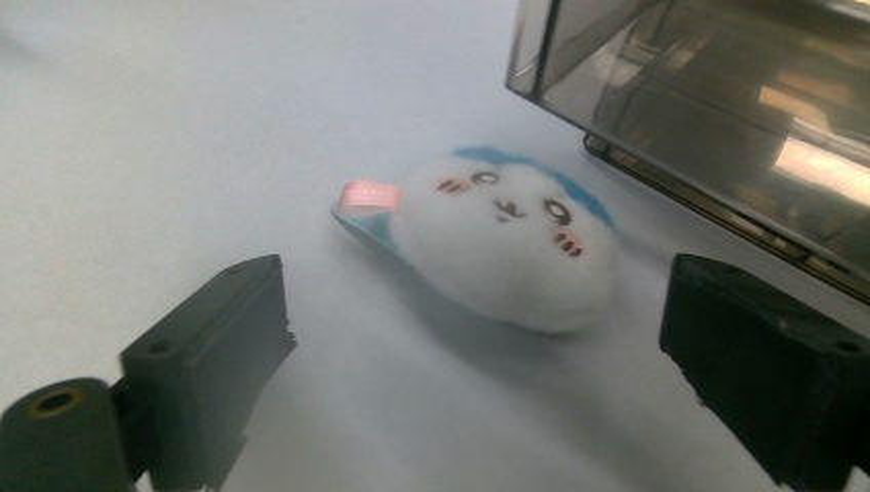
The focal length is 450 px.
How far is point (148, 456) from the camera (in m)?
0.060
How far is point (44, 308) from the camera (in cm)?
12.7
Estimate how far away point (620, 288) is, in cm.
13.9
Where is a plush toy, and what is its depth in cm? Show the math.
Position in the image: (499, 230)
Edges: (402, 185), (610, 289)
Size in the image = √((610 - 402)² + (289 - 185)²) = 233 px
Real size ≈ 6.1 cm
Depth = focal length × real size / size in the image = 450 × 6.1 / 233 = 11.8 cm
